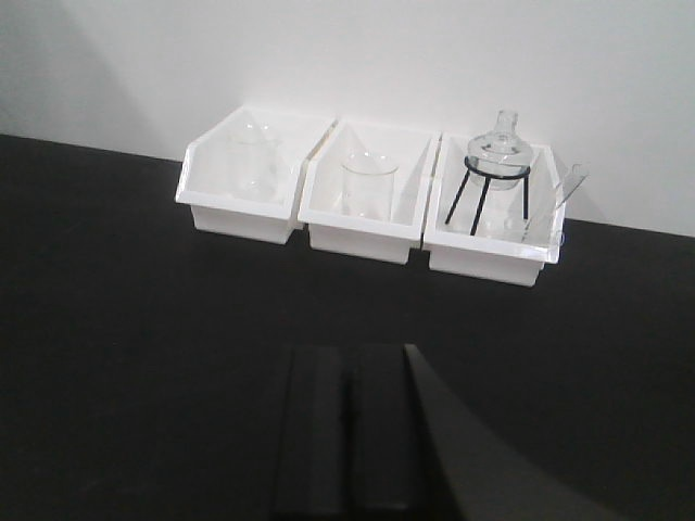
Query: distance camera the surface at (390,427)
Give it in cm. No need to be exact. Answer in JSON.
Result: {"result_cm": 9}
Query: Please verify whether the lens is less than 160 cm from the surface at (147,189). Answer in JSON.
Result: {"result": true}
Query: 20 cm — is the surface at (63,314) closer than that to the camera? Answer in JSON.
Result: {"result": false}
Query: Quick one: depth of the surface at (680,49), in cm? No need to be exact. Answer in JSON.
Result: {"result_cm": 69}
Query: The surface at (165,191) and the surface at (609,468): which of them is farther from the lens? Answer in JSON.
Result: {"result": "surface at (165,191)"}
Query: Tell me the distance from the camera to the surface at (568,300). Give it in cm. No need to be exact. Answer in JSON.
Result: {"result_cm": 64}
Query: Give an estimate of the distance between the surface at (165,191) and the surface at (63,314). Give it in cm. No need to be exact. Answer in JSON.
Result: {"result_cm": 30}
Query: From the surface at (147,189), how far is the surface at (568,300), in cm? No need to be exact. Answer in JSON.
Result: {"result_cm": 62}
